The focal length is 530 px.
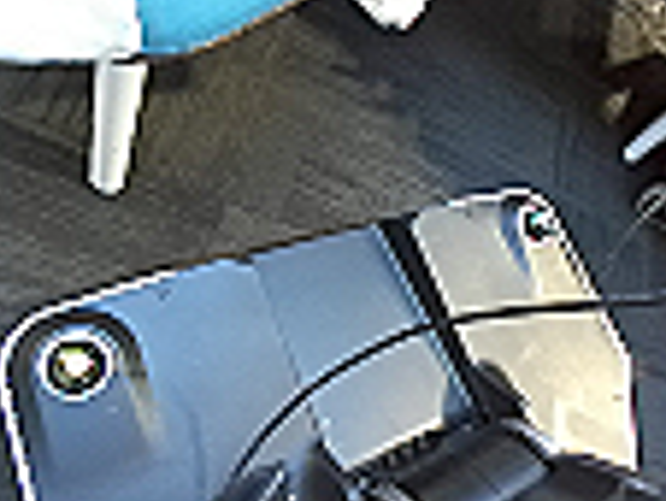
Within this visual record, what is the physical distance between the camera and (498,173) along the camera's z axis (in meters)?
1.083

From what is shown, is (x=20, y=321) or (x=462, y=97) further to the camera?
(x=462, y=97)

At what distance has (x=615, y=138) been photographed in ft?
4.245

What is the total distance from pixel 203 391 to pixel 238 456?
0.064m

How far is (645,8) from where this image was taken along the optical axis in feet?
4.922

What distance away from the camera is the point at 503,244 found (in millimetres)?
656

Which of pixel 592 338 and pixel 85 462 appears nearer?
pixel 85 462

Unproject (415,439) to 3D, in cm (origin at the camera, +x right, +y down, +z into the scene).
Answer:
(8.5, 19.3, 53.1)

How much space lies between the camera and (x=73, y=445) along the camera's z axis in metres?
0.415

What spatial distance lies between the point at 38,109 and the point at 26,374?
454 mm

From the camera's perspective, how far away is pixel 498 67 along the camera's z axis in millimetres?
1158

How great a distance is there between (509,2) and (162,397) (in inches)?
46.81

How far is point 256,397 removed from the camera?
0.474 meters

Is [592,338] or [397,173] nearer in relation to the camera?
[592,338]

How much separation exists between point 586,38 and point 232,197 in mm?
1052

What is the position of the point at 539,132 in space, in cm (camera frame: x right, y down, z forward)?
(46.1, -26.3, 116.9)

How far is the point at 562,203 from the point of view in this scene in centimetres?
114.8

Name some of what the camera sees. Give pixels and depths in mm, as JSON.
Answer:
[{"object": "pale sofa leg", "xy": [120, 114], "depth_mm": 648}]
